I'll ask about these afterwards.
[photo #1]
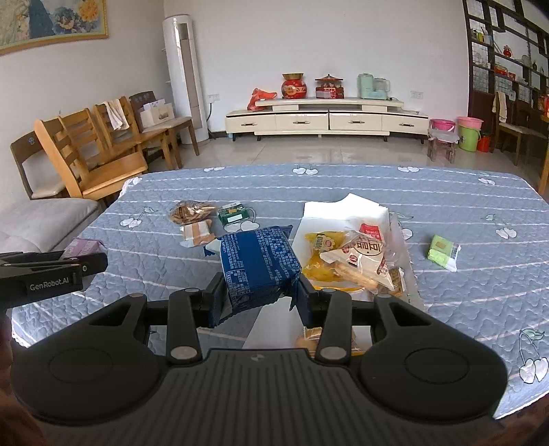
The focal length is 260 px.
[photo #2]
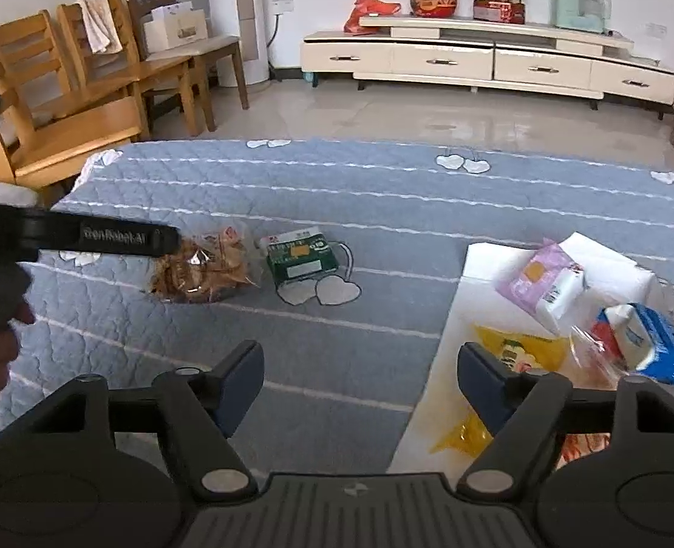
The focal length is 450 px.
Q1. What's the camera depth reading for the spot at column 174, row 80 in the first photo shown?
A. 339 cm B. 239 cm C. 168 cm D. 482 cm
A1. B

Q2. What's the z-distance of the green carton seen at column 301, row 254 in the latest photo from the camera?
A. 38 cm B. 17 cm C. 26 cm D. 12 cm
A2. A

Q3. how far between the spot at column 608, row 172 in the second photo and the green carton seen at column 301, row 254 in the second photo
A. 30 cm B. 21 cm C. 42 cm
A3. C

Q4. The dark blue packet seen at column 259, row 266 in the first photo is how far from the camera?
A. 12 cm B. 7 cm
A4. A

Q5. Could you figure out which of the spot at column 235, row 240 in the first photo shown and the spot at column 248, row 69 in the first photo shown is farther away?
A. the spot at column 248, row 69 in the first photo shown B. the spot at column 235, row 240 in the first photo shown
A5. A

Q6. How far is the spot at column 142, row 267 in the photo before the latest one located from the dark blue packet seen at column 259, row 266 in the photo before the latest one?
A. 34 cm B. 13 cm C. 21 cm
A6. A

